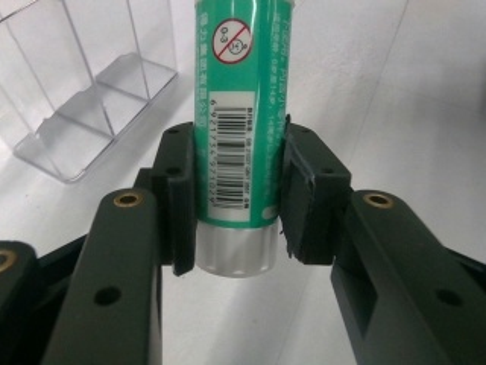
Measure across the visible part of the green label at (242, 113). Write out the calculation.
True size ≈ 2.1 cm
Opposite edges: (196, 112), (284, 114)
Size in pixels = √((284 - 196)² + (114 - 112)²) = 88 px
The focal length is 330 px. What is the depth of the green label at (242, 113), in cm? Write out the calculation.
Depth = focal length × true size / size in pixels = 330 × 2.1 / 88 = 7.9 cm
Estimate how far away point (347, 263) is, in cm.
7.1
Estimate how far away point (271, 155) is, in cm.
8.2
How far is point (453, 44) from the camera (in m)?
0.287
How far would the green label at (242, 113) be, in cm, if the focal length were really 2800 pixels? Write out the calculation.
Depth = focal length × true size / size in pixels = 2800 × 2.1 / 88 = 66.8 cm
